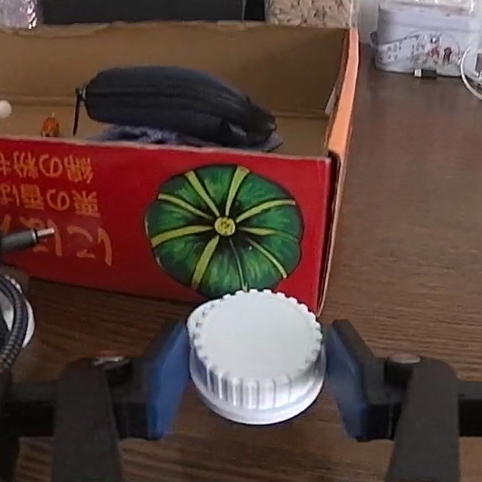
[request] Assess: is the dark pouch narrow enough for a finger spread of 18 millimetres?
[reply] no
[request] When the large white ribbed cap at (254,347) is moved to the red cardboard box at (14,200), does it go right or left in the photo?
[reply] left
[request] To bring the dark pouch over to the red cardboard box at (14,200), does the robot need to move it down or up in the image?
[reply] down
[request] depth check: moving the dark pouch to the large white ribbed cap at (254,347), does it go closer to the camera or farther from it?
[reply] closer
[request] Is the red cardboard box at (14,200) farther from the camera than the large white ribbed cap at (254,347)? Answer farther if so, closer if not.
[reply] farther
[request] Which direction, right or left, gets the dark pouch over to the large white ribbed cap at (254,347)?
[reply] right
